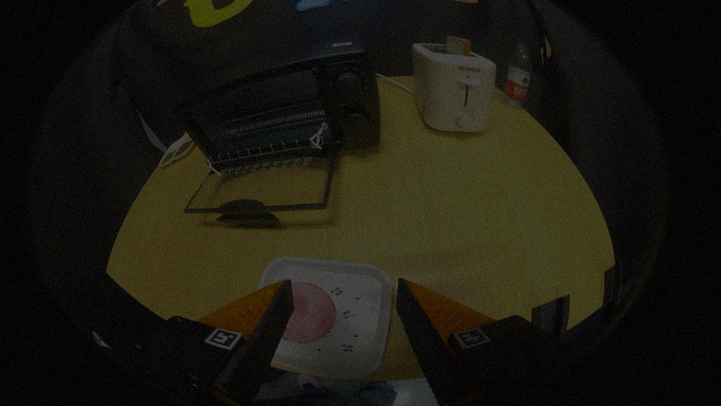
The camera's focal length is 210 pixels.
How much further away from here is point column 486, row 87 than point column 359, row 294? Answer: 52 mm
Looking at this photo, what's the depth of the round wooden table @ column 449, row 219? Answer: 239 mm
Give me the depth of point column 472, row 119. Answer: 304 mm
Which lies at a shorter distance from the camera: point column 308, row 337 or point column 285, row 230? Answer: point column 308, row 337
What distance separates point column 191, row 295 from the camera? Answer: 209 mm
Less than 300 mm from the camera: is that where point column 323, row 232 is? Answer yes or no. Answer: yes
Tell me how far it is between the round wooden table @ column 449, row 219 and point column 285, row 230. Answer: 207 mm
